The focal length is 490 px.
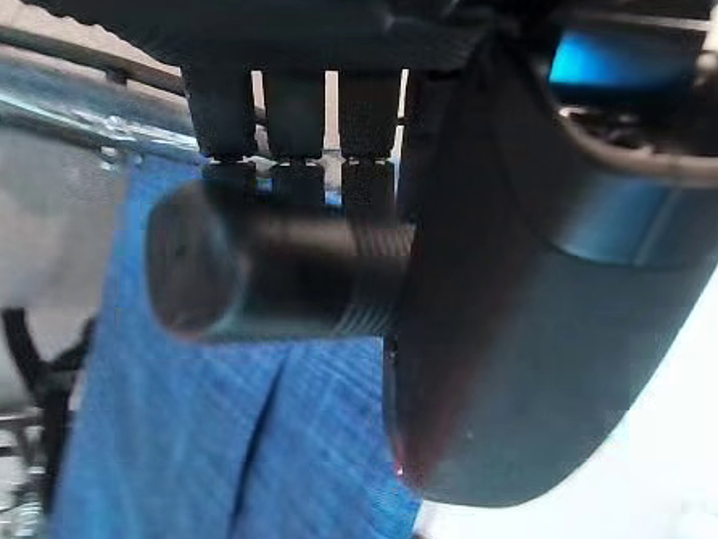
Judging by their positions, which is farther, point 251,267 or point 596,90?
point 251,267

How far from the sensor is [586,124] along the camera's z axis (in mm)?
51

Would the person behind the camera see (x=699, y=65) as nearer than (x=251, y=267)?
Yes

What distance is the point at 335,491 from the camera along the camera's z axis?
8.53 inches

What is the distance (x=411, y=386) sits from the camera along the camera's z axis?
7.1 centimetres

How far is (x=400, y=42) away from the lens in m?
0.062

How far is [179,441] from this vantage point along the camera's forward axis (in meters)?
0.300

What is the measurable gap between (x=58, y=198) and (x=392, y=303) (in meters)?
0.760

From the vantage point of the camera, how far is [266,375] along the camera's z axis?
0.258 meters

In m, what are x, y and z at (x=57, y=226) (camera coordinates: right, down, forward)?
(-0.443, -0.065, 0.701)

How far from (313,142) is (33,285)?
741 millimetres

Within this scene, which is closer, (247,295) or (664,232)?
(664,232)

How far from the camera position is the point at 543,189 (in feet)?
0.150

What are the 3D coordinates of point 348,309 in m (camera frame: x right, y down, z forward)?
(-0.002, 0.007, 0.083)

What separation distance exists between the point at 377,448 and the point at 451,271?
167 millimetres

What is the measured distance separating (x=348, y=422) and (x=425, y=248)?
0.564 ft

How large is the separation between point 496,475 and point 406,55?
0.061m

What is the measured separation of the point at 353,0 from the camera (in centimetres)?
5.1

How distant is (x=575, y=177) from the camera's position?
1.72 inches

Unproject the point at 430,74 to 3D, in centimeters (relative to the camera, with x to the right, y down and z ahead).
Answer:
(1.4, -3.7, 9.2)

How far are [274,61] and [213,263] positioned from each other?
33 mm
